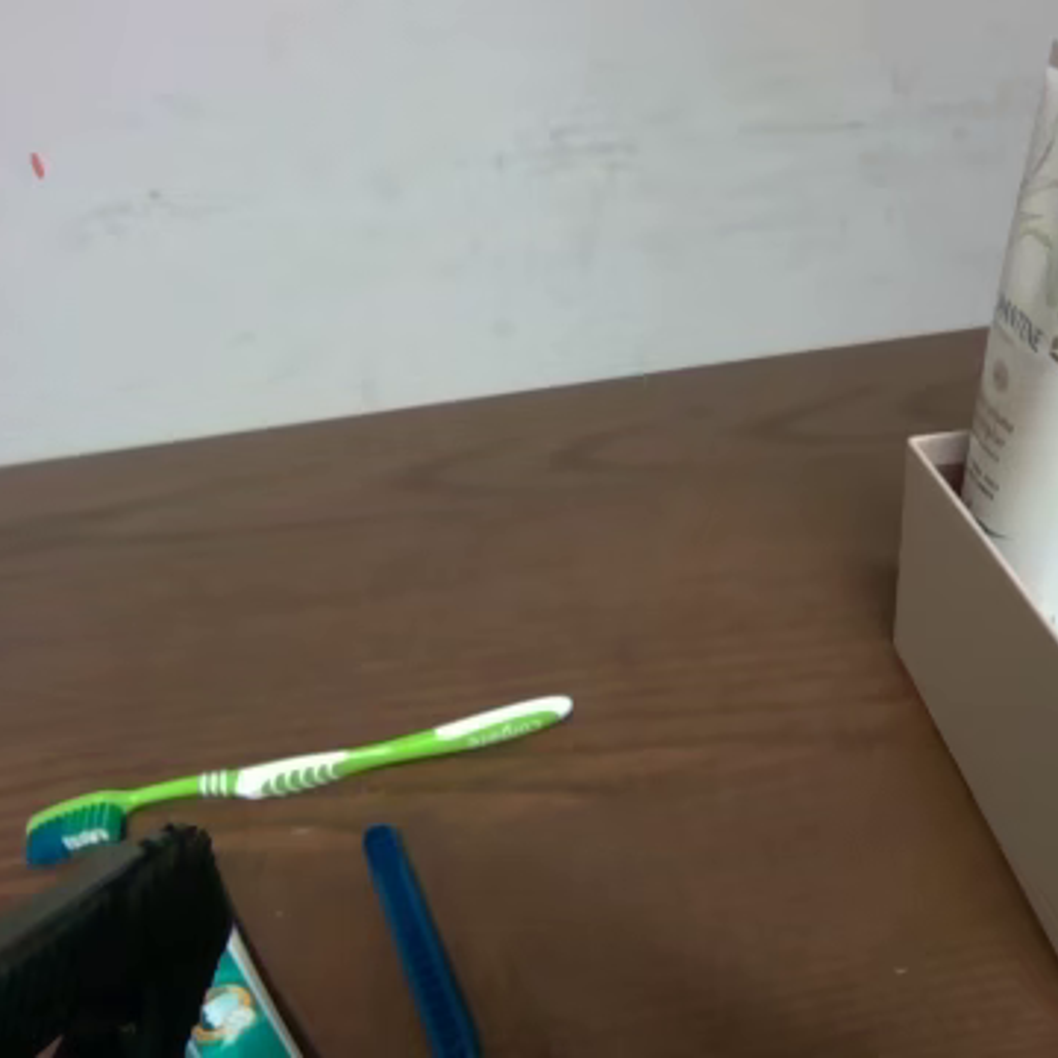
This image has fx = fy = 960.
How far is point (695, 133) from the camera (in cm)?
55.2
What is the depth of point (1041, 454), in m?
0.27
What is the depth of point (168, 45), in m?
0.48
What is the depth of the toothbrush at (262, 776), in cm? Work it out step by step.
Physical span: about 18.0 cm
Edges: (28, 840), (555, 697)
Span in pixels = sqrt((555 - 28)^2 + (840 - 697)^2) = 546 px
Distance = focal length * physical span / span in pixels = 960 * 18.0 / 546 = 31.6 cm
